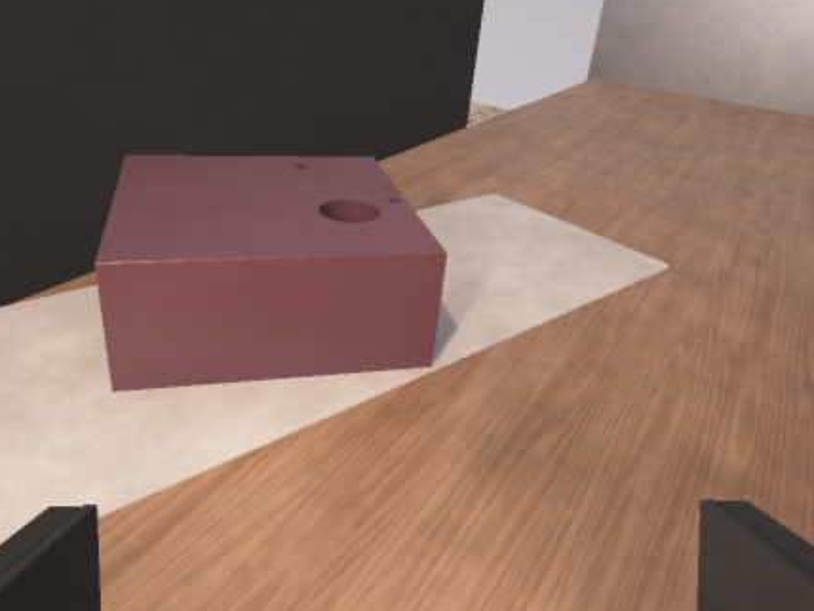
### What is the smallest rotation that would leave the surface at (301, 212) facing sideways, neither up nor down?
90°

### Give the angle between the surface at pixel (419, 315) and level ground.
90°

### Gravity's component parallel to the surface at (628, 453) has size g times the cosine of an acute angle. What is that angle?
90°

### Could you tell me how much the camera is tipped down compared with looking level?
28°

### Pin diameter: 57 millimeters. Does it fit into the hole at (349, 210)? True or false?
false

